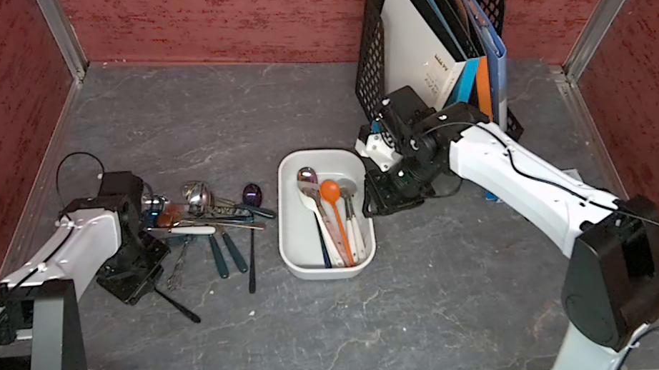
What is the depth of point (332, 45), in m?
1.226
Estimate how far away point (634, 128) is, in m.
1.049
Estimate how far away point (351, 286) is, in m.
0.896
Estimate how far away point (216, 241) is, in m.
0.945
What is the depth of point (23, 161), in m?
1.038
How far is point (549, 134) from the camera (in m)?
1.115
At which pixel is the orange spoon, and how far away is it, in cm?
(329, 191), 99.6 cm
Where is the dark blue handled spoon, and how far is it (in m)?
(306, 176), 1.014 m
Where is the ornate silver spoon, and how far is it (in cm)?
(174, 282), 89.7 cm
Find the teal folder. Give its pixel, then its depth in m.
(465, 68), 0.827 m
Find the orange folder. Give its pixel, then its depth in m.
(484, 76), 0.874 m
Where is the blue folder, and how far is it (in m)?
(497, 53), 0.845 m
